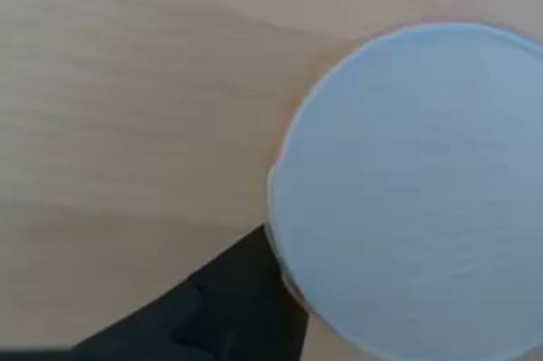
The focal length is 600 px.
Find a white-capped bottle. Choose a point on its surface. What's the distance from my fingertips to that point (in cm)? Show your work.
Where the fingertips would meet: at (414, 249), depth ≈ 10.9 cm
White-capped bottle: at (445, 190), depth ≈ 7.5 cm
Forward = object depth − fingertip depth = 7.5 − 10.9 = -3.4 cm
Right of the fingertips ≈ 0.1 cm
Down from the fingertips ≈ -1.3 cm
Straight-line distance = √(forward² + right² + down²) = √((-3.4)² + 0.1² + (-1.3)²) = 3.6 cm
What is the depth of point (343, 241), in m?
0.074
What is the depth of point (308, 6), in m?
0.136
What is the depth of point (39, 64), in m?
0.120
